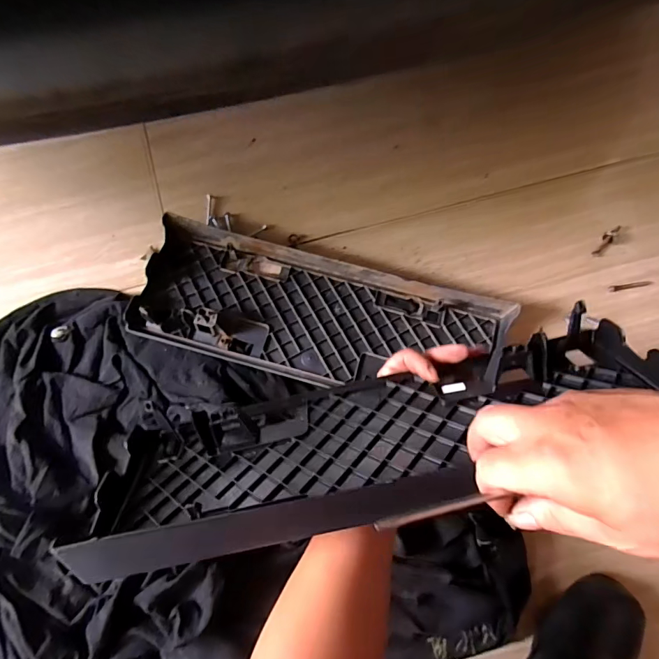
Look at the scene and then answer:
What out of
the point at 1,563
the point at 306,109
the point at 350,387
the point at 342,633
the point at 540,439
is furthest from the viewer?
the point at 306,109

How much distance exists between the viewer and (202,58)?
0.243m

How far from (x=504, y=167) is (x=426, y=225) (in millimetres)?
145

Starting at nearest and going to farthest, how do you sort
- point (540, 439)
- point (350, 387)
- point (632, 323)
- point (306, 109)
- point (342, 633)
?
point (540, 439), point (342, 633), point (350, 387), point (632, 323), point (306, 109)

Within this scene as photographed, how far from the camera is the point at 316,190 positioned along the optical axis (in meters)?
0.587

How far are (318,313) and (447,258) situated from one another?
0.192m

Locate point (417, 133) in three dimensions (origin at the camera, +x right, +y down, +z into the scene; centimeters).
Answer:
(12.6, -28.0, 59.1)

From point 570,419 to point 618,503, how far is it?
38 mm

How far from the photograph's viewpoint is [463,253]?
0.566m

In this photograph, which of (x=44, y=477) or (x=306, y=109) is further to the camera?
(x=306, y=109)

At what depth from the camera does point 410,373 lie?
0.401 meters

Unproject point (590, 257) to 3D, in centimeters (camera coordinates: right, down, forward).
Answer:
(35.8, -9.9, 56.6)

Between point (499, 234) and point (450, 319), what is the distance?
150mm

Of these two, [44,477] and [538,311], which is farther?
[538,311]

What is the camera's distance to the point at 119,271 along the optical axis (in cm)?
55.6

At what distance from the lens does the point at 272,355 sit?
51.2cm

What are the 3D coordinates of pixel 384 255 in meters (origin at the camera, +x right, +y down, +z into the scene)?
(0.076, -0.101, 0.569)

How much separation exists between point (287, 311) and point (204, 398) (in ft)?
0.487

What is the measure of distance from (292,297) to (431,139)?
0.303 metres

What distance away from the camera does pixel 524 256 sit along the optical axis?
57.1 centimetres

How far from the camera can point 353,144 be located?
24.01 inches

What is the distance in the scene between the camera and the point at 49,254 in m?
0.569

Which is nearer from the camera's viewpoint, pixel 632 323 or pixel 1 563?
pixel 1 563
